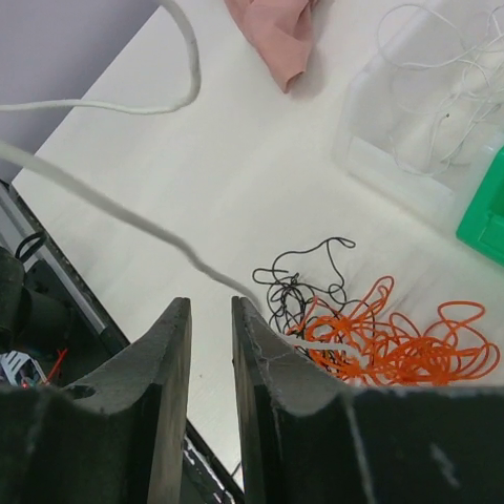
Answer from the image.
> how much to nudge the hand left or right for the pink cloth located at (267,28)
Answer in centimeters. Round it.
It's 5 cm right.
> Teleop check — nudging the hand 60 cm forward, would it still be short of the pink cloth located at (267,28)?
no
